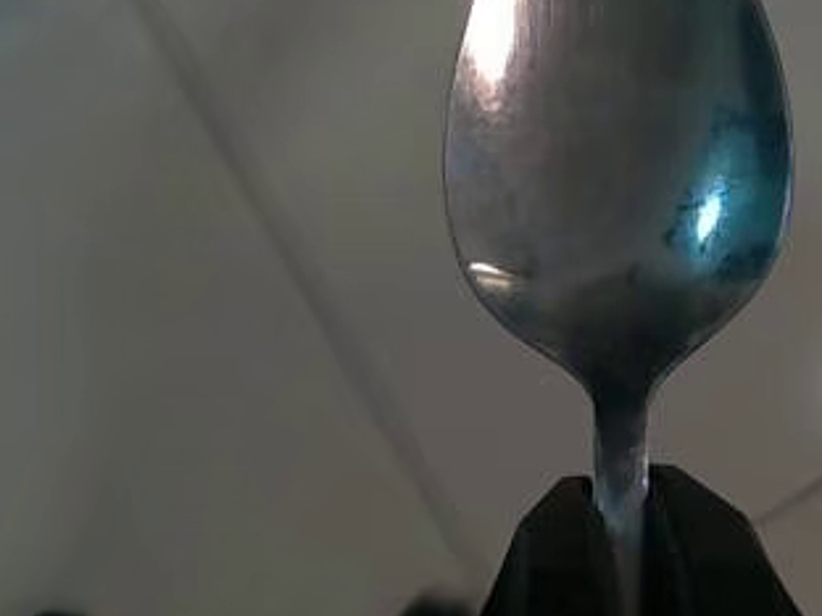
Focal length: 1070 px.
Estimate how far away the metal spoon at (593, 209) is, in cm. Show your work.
Actual size ≈ 4.0 cm
Endpoints: (446, 209), (789, 209)
Size in pixels = 789 - 446 = 343 px
Depth = focal length · actual size / size in pixels = 1070 · 4.0 / 343 = 12.5 cm
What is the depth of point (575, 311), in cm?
11.8
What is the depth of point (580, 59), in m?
0.118
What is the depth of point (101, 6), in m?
0.783
